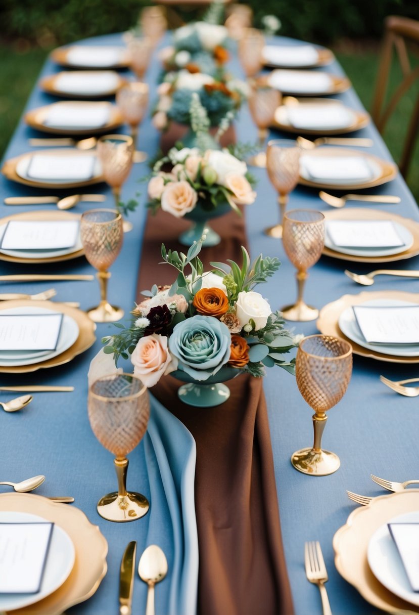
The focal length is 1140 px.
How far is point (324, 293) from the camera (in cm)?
294.1
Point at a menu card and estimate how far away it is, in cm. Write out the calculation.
Pixel: (364, 233)
Edges: (327, 231), (400, 236)
Size in the image = √((400 - 327)² + (236 - 231)²) = 73 px
Actual size ≈ 20.2 cm
Distance = focal length · actual size / size in the image = 1140 · 20.2 / 73 = 315.5 cm
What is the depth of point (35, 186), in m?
3.419
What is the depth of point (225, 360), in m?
2.348
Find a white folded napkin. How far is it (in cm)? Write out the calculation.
Pixel: (61, 167)
Edges: (28, 168), (93, 167)
Size in the image = √((93 - 28)² + (168 - 167)²) = 65 px
Actual size ≈ 20.4 cm
Distance = focal length · actual size / size in the image = 1140 · 20.4 / 65 = 357.8 cm
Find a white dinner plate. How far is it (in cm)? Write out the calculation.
Pixel: (374, 251)
Edges: (326, 247), (413, 241)
Size in the image = √((413 - 326)² + (247 - 241)²) = 87 px
Actual size ≈ 23.4 cm
Distance = focal length · actual size / size in the image = 1140 · 23.4 / 87 = 306.6 cm
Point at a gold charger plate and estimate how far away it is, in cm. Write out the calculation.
Pixel: (43, 114)
Edges: (25, 119), (123, 119)
Size in the image = 123 - 25 = 98 px
Actual size ≈ 34.2 cm
Distance = focal length · actual size / size in the image = 1140 · 34.2 / 98 = 397.8 cm
